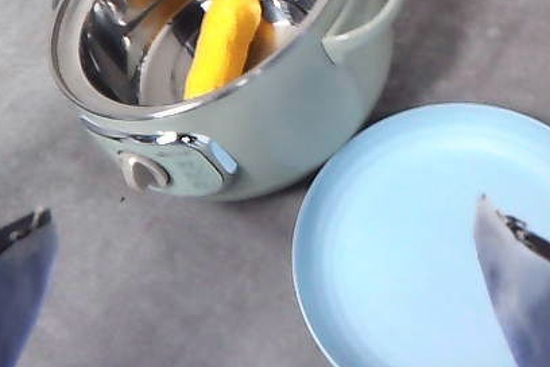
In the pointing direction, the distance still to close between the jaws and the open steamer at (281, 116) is 25 cm.
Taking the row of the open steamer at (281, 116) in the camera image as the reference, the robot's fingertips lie below it.
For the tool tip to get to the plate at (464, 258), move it 12 cm to the right, 16 cm down and 21 cm forward.
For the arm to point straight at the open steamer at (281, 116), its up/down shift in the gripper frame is 7 cm down.
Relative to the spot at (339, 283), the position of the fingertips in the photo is higher.
